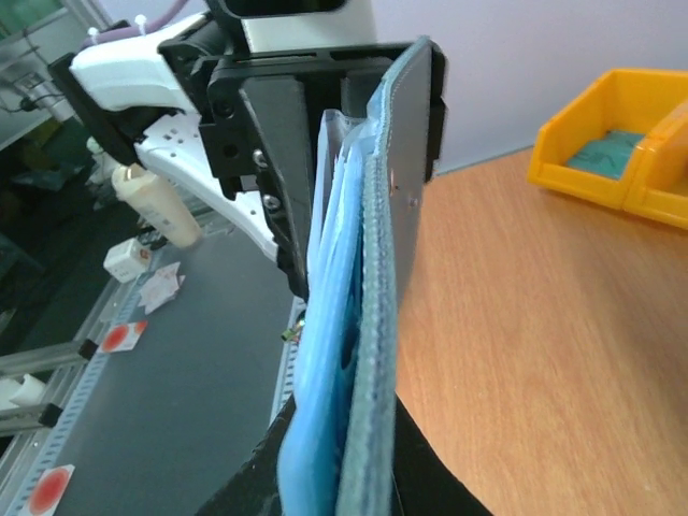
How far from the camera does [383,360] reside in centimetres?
6.6

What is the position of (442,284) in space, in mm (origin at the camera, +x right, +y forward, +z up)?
(123, 513, -36)

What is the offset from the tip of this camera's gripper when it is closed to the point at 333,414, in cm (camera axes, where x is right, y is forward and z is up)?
(-0.2, -3.1, 1.0)

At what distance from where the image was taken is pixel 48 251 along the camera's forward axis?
3.687 meters

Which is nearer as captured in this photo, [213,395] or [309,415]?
[309,415]

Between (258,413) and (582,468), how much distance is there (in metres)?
0.326

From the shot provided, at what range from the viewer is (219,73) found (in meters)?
0.151

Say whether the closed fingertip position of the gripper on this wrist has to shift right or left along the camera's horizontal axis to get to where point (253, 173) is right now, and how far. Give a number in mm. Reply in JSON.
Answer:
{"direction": "left", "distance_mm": 39}

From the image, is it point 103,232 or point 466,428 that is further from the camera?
point 103,232

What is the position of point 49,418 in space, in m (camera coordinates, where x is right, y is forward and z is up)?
(-0.429, 0.617, -0.242)

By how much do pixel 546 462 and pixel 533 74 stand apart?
0.532 meters

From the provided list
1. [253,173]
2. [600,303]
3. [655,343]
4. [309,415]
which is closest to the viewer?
[309,415]

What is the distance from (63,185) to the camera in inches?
184.33

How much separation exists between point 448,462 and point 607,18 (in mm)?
599

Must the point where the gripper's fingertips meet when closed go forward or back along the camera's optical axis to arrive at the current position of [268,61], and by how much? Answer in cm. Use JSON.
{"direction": "forward", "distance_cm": 6.5}

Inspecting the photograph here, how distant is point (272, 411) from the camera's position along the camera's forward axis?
0.480 meters

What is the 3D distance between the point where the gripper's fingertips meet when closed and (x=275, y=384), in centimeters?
43.6

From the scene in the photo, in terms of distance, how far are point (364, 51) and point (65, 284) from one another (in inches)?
141.67

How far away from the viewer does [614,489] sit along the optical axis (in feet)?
1.024

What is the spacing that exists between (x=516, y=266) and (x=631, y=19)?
0.387m

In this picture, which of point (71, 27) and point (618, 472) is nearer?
point (618, 472)

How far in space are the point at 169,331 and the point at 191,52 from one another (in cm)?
49.9

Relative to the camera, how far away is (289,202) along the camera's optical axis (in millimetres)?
131

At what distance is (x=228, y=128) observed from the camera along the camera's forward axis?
16.2cm

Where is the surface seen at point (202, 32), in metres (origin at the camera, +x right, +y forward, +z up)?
(-0.090, 0.274, 0.145)

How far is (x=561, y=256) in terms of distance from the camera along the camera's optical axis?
0.470m

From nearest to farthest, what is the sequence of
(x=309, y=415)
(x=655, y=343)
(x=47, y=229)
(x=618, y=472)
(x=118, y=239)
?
(x=309, y=415)
(x=618, y=472)
(x=655, y=343)
(x=118, y=239)
(x=47, y=229)
